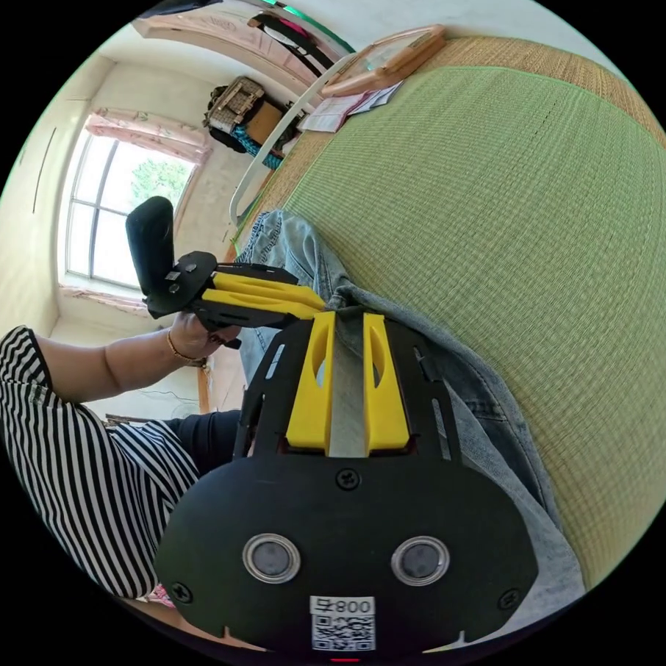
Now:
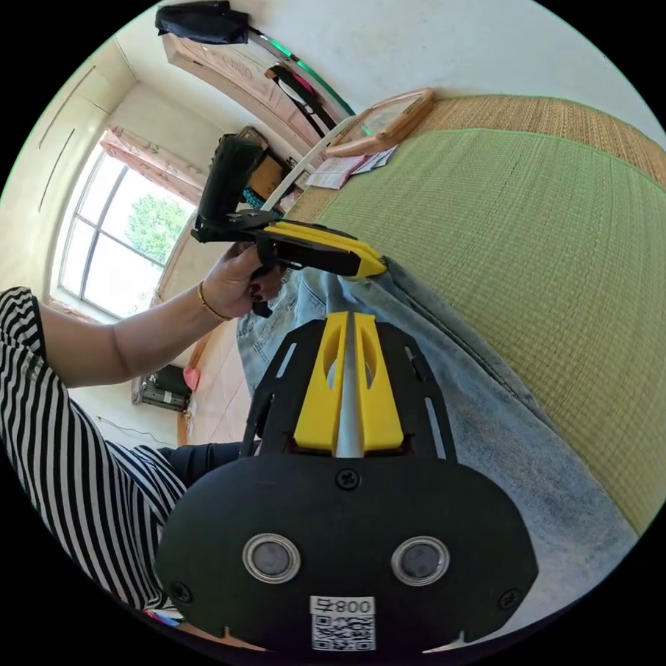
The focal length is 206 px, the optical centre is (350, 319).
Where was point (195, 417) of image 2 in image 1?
[214, 371]
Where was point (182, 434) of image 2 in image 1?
[203, 388]
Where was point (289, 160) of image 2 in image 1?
[289, 104]
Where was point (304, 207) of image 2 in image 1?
[299, 154]
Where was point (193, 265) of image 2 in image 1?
[197, 225]
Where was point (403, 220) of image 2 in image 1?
[405, 168]
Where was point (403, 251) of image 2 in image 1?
[401, 208]
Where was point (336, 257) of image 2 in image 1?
moved
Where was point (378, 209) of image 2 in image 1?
[376, 155]
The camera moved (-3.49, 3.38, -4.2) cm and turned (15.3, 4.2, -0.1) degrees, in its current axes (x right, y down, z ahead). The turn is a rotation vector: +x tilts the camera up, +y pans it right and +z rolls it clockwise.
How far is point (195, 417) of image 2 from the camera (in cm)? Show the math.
Match in image 1: (214, 371)
Lens distortion: too large to triangulate
Estimated depth ~ 217.7 cm
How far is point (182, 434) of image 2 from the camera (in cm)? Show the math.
Match in image 1: (203, 388)
Lens distortion: too large to triangulate
Estimated depth ~ 228.6 cm
